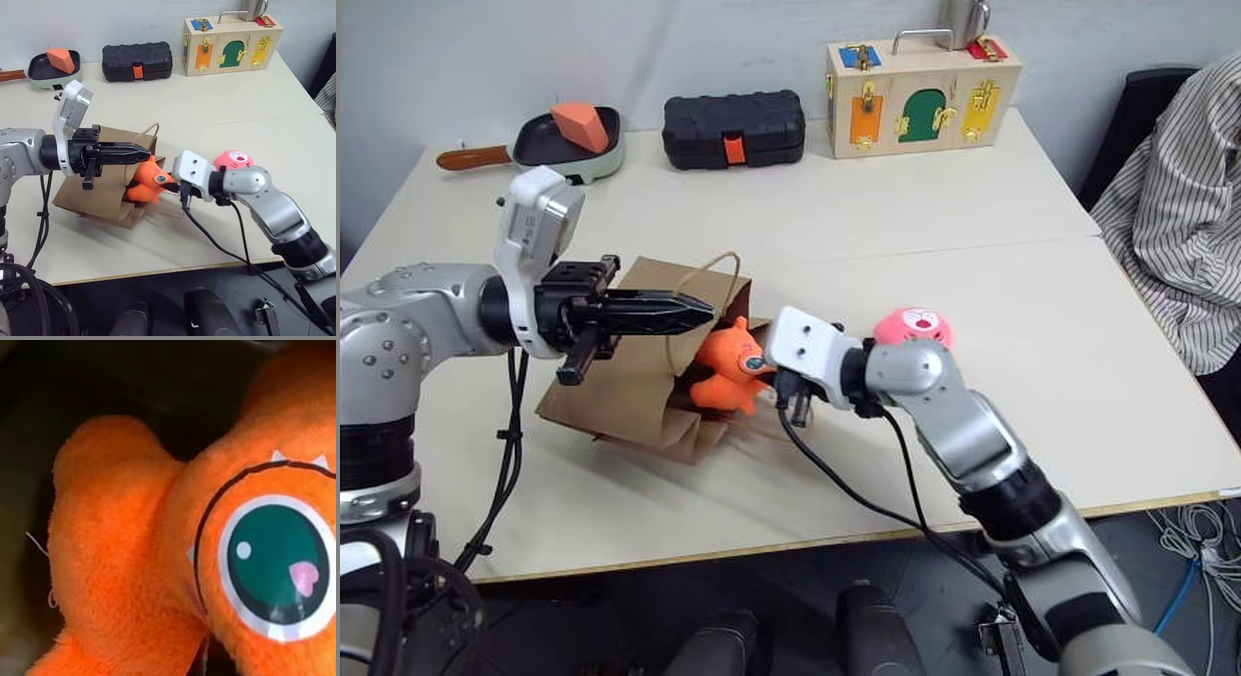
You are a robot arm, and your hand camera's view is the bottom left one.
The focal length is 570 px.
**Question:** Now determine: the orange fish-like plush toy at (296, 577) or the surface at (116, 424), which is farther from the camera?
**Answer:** the surface at (116, 424)

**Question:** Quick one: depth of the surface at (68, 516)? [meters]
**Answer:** 0.121 m

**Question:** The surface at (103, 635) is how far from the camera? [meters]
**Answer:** 0.114 m

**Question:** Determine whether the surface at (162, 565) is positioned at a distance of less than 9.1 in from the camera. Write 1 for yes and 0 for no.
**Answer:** 1

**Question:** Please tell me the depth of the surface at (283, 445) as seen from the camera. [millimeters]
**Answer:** 83 mm

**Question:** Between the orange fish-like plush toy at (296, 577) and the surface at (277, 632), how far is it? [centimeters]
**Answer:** 0.7 cm

